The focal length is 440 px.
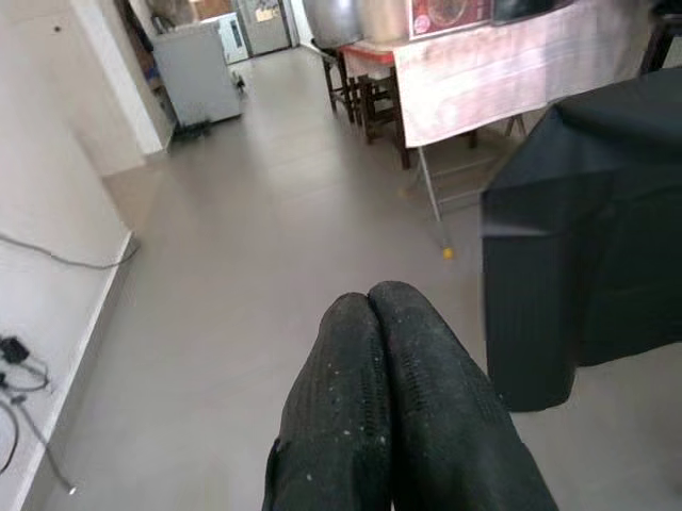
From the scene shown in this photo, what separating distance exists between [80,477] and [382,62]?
115.0 centimetres

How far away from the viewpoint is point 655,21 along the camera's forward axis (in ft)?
2.712

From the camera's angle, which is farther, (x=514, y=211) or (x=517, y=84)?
(x=517, y=84)

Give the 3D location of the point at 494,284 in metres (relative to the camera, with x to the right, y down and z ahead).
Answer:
(0.205, 0.041, 0.599)

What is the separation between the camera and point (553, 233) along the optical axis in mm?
520

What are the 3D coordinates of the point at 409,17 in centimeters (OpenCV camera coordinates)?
(13.5, -50.4, 91.8)

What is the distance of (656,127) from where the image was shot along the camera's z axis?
36.1 centimetres

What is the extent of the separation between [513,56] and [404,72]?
0.251m

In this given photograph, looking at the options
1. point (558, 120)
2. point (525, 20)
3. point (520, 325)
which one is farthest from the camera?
point (525, 20)

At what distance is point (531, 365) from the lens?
0.677m

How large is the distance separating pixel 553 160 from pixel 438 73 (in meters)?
0.569

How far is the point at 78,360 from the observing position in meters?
1.236

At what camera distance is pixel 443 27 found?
93.6 centimetres

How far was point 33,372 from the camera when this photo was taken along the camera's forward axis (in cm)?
104.9

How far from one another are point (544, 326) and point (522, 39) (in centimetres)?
66.9

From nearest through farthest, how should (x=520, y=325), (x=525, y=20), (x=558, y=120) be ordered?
(x=558, y=120) → (x=520, y=325) → (x=525, y=20)

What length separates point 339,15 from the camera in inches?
45.05

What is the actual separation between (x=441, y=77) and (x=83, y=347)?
4.046 ft

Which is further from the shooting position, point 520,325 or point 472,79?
point 472,79

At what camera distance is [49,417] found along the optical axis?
106.2cm

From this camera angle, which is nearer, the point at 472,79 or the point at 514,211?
the point at 514,211

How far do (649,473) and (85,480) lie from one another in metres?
1.155

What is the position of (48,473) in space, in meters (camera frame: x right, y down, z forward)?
(-0.678, 0.498, 0.989)
